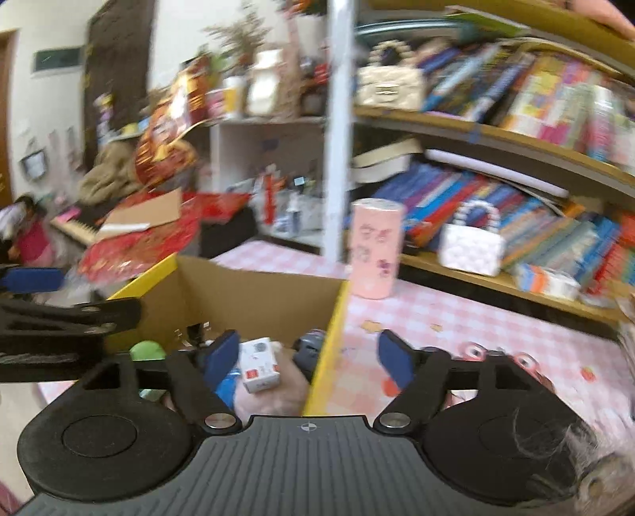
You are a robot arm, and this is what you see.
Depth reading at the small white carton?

24.6 cm.

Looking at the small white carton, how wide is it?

3.4 cm.

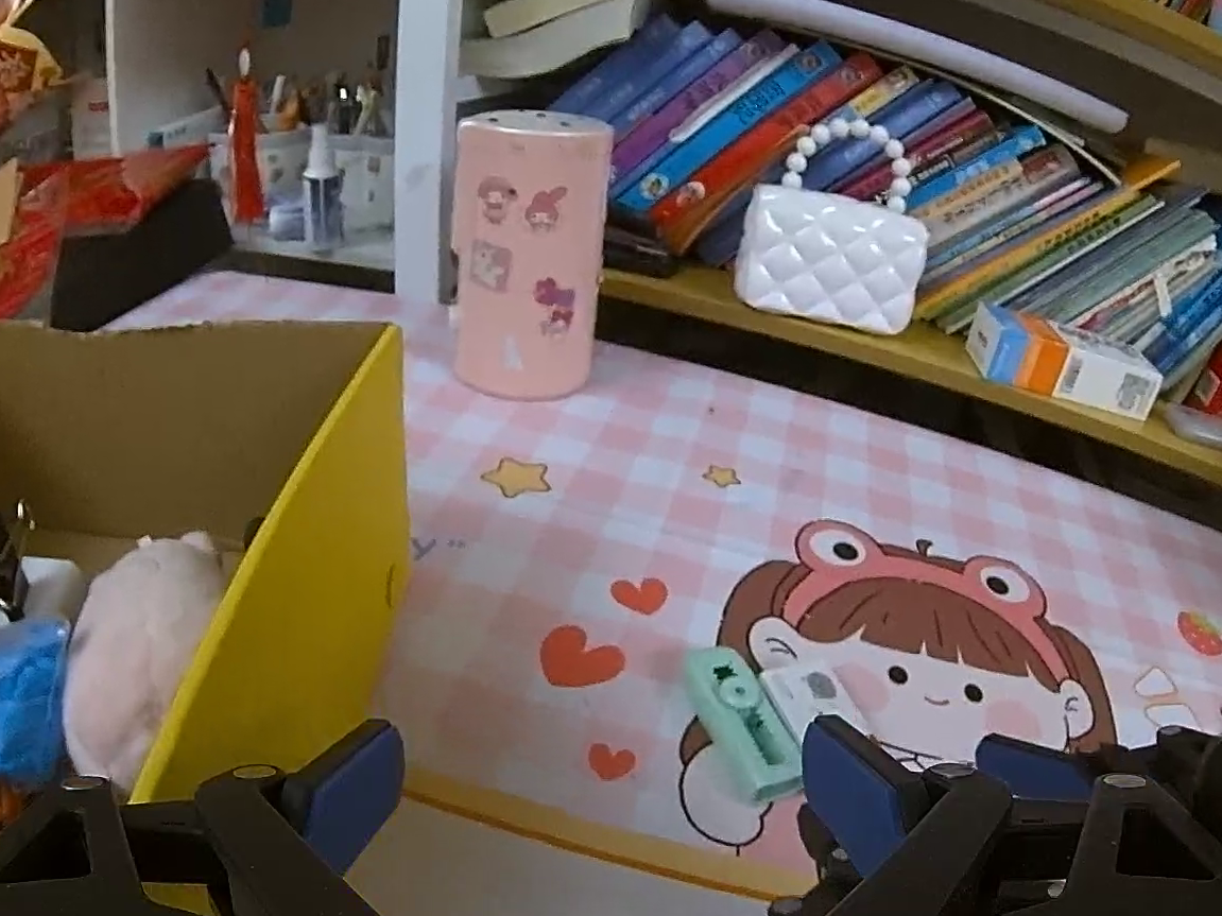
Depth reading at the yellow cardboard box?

19.8 cm.

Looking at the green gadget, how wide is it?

2.6 cm.

